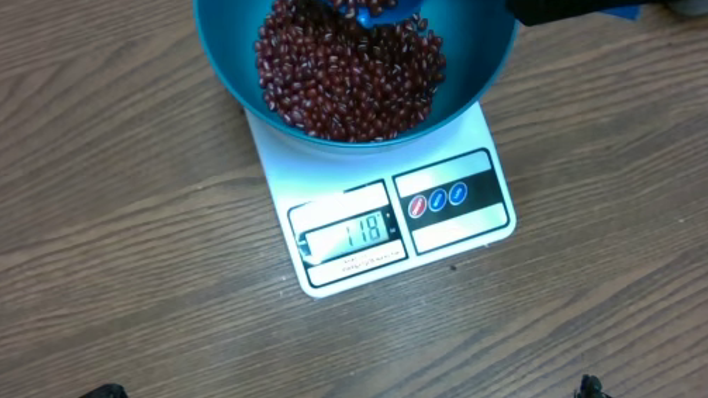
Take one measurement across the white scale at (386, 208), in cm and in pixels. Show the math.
True size ≈ 15.1 cm
Edge pixels: (276, 208), (491, 141)
Apparent size = √((491 - 276)² + (208 - 141)²) = 225 px
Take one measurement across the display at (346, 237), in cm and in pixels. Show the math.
True size ≈ 5.2 cm
Edge pixels: (309, 249), (384, 225)
Apparent size = √((384 - 309)² + (249 - 225)²) = 79 px
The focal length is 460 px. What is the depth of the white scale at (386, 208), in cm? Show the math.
Distance = focal length · true size / apparent size = 460 · 15.1 / 225 = 30.9 cm
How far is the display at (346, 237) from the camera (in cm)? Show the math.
Distance = focal length · true size / apparent size = 460 · 5.2 / 79 = 30.3 cm
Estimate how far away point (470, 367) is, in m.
0.313
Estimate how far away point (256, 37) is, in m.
0.285
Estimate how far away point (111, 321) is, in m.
0.312
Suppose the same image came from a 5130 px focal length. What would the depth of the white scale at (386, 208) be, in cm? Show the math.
Distance = focal length · true size / apparent size = 5130 · 15.1 / 225 = 344.3 cm
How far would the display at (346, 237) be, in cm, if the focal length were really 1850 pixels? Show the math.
Distance = focal length · true size / apparent size = 1850 · 5.2 / 79 = 121.8 cm
